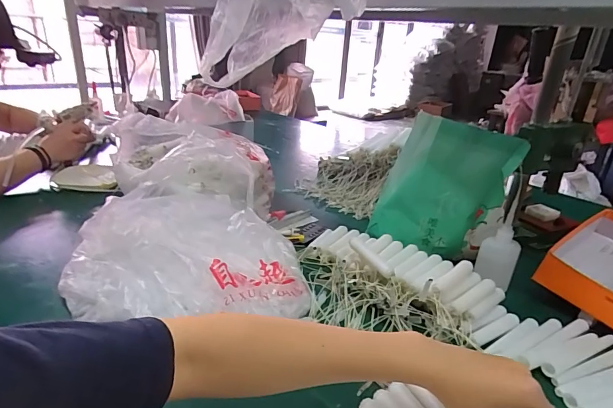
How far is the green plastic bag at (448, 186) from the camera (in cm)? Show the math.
Edge pixels: (476, 126), (417, 248)
Physical span ≈ 22.8 cm
Apparent span = √((476 - 417)² + (248 - 126)²) = 136 px
Focal length ≈ 390 px
Distance = focal length × physical span / apparent span = 390 × 22.8 / 136 = 65.4 cm
